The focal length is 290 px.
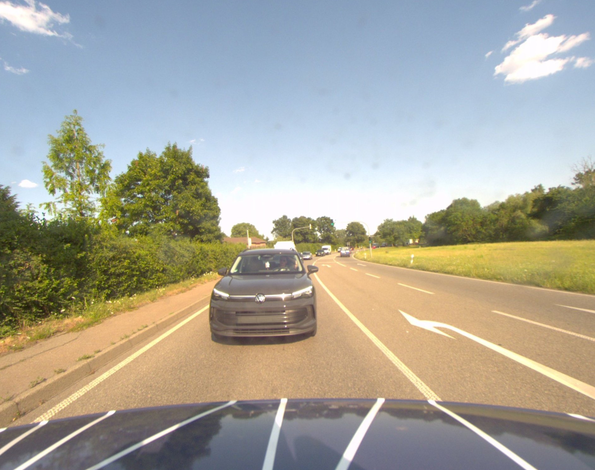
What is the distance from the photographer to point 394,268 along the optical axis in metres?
22.9

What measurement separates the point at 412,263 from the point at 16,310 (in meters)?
23.2

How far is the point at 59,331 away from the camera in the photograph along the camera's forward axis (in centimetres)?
561

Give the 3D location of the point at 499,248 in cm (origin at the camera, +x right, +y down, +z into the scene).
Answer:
(2038, 149, 3025)

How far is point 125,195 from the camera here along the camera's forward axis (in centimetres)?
2522

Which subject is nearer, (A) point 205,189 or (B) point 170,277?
(B) point 170,277

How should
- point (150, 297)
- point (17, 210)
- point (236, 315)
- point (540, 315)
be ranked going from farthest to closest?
point (17, 210) → point (150, 297) → point (540, 315) → point (236, 315)

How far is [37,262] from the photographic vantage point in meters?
5.77

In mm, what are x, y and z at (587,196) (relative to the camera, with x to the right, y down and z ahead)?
(55815, -7088, 58974)

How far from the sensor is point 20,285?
5403 mm

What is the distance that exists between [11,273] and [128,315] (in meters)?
2.54

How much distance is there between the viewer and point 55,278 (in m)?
6.14

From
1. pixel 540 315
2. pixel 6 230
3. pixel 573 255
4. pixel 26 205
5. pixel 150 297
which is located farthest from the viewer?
pixel 573 255

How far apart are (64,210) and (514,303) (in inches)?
730

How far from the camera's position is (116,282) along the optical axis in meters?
8.16

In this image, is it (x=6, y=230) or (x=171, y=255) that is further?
(x=171, y=255)

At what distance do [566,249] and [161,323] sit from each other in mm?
28919

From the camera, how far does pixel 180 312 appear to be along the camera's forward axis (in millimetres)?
7382

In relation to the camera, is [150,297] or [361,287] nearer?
[150,297]

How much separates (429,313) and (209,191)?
19.9 m

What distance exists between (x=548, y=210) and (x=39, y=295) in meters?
92.6

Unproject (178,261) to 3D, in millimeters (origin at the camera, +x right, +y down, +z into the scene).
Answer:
(-5991, 1365, 13957)

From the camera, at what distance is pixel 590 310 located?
7.03 metres
